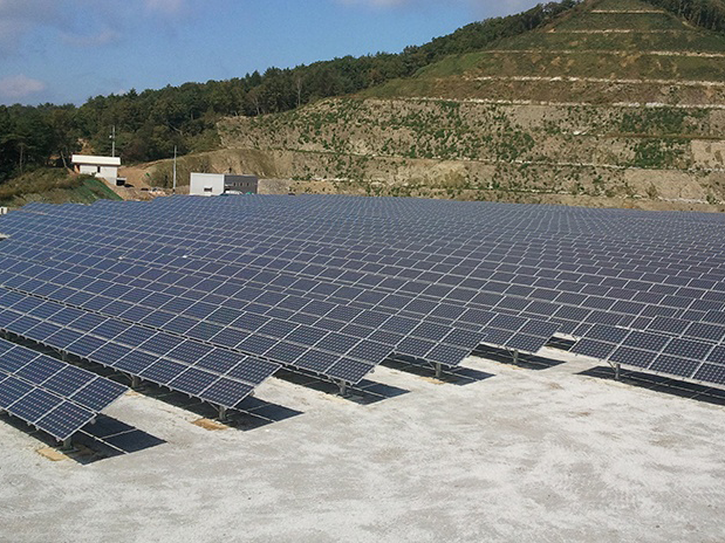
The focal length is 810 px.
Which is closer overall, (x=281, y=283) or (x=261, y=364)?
(x=261, y=364)

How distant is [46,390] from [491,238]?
1048 inches

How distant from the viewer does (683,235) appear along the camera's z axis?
148 feet

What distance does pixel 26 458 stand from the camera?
17.4 meters

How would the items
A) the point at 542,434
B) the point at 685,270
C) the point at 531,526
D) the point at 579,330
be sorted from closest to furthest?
the point at 531,526, the point at 542,434, the point at 579,330, the point at 685,270

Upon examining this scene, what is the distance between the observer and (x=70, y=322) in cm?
2636

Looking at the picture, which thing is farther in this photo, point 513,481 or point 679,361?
point 679,361

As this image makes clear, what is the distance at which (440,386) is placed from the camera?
2357 cm

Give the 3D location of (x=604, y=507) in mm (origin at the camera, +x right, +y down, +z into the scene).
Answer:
(4569, 4449, 15075)

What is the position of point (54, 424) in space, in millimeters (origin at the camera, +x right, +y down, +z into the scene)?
(-6530, 3246, 17530)

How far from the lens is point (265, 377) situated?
65.7 feet

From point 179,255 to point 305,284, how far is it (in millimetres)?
8458

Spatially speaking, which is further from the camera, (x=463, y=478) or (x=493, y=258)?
(x=493, y=258)

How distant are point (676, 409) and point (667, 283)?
26.5 feet

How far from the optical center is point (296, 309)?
26348mm

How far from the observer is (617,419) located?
20665 mm

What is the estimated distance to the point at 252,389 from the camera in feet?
64.3

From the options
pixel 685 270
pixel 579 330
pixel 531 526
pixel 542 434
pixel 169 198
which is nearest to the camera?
pixel 531 526

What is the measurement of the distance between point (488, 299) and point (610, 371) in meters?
5.09

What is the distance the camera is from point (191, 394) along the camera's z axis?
1994cm

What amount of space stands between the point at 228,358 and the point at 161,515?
276 inches

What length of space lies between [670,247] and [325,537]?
95.8 feet

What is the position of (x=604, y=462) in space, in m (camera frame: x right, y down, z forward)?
(5.30, 4.18, 17.47)
